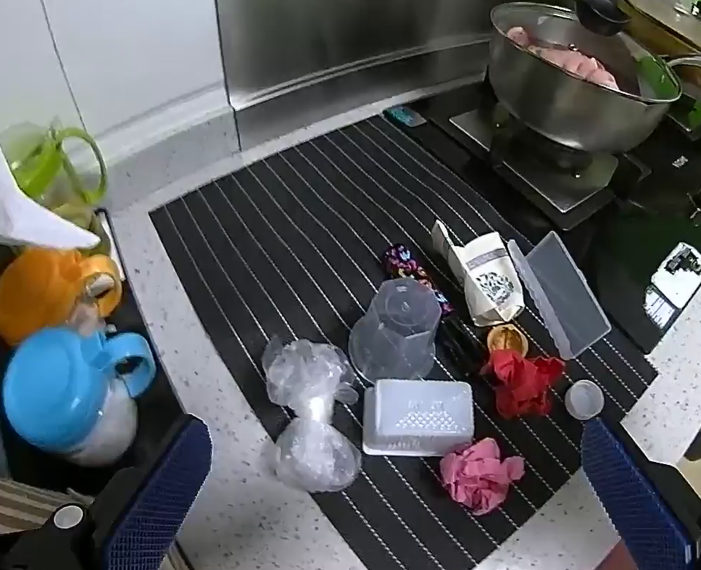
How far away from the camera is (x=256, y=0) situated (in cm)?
37.2

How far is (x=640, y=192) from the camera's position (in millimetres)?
468

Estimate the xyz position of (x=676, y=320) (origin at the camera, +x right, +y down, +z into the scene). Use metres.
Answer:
(0.335, 0.035, 0.371)

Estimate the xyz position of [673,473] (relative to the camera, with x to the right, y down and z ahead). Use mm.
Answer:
(66, 39, 68)

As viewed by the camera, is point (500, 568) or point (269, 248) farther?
point (269, 248)

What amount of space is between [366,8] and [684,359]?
0.514 m

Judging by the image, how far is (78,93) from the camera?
1.094ft

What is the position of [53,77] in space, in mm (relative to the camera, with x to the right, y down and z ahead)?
(-272, -185, 305)

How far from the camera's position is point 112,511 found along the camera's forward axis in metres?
0.069

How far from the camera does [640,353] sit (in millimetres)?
350

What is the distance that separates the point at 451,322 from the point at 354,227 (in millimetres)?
132

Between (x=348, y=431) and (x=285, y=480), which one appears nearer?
(x=285, y=480)

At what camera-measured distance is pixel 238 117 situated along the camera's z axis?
45.9 centimetres

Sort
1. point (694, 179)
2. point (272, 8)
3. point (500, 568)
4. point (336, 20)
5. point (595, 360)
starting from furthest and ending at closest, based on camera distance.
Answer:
point (694, 179)
point (336, 20)
point (272, 8)
point (595, 360)
point (500, 568)

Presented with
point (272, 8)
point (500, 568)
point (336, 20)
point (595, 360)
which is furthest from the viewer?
point (336, 20)

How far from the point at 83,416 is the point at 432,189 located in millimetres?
384

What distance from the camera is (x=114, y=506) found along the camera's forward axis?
2.77 inches

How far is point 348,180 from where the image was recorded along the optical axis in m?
0.465

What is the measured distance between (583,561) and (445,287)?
26.0cm

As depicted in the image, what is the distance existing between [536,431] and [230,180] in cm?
38.9

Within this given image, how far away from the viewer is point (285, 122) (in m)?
0.500

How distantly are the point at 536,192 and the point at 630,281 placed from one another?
139mm

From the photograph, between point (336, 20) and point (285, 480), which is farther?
point (336, 20)
